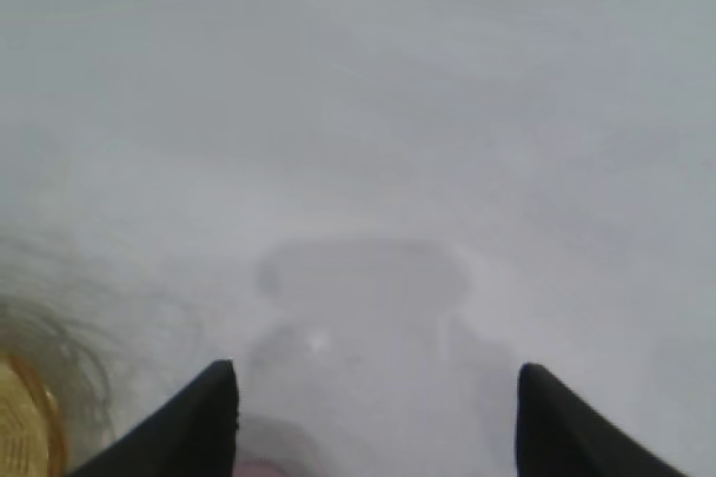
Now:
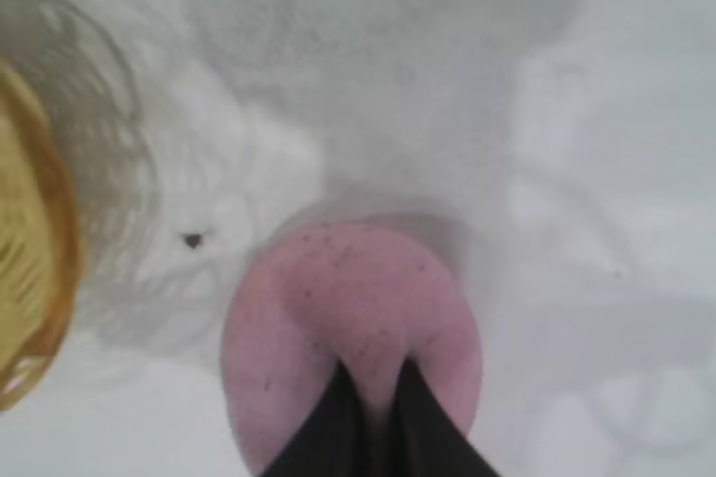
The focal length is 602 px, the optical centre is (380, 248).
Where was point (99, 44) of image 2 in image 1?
[90, 362]
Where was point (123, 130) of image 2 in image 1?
[97, 411]
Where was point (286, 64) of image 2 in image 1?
[197, 366]
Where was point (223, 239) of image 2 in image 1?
out of view
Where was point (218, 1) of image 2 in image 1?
[160, 336]
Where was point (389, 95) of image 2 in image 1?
[255, 380]
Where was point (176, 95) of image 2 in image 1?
[131, 388]
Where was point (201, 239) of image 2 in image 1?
out of view
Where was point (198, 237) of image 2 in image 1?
out of view
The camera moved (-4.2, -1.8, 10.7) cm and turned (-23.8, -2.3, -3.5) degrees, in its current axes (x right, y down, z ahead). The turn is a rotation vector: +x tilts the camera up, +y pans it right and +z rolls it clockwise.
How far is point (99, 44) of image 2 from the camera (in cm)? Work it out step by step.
Same point in image 1: (90, 362)
Lens distortion: small
Corrected for the turn = (90, 362) rotated by (23.8, 2.3, 3.5) degrees = (117, 91)
Disparity in y = 91 - 44 = 47 px
Pixels from centre = 91 - 248 = -157 px
Depth = (focal length * move down - pixels from centre * move ahead) / disparity = (602 * (-1.8) - (-157) * 10.7) / 47 = (-1083.6 - (-1679.9)) / 47 = 596.3 / 47 = 12.7 cm
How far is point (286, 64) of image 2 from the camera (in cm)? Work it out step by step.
Same point in image 1: (197, 366)
Lens distortion: small
Corrected for the turn = (197, 366) rotated by (23.8, 2.3, 3.5) degrees = (223, 102)
Disparity in x = 223 - 286 = -63 px
Pixels from centre = 223 - 380 = -157 px
Depth = (focal length * move right - pixels from centre * move ahead) / disparity = (602 * (-4.2) - (-157) * 10.7) / (-63) = (-2528.4 - (-1679.9)) / (-63) = -848.5 / (-63) = 13.5 cm
